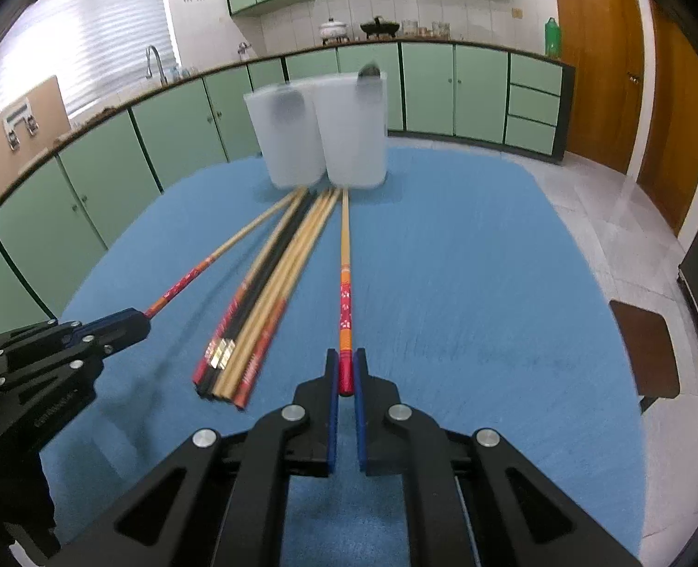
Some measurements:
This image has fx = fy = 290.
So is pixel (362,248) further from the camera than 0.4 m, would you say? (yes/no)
no

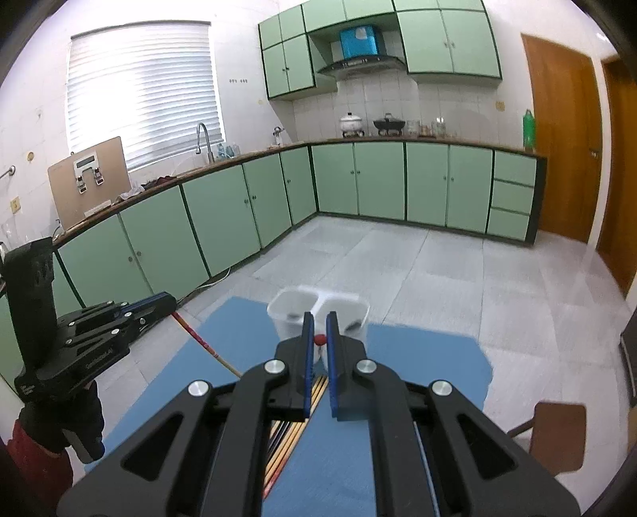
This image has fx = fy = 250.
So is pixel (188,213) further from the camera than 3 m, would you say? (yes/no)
no

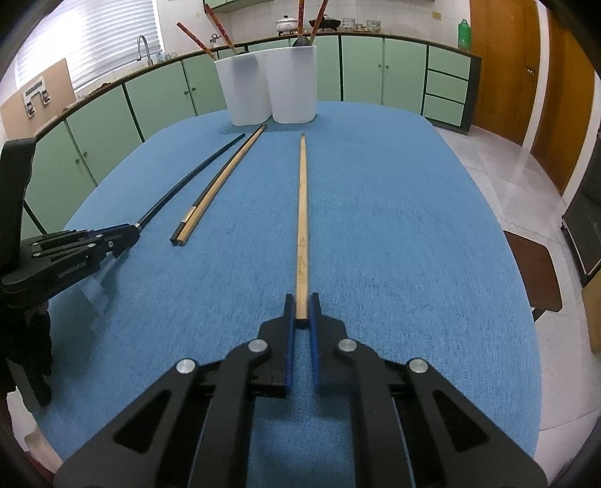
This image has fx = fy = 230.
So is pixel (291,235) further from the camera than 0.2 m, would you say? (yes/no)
no

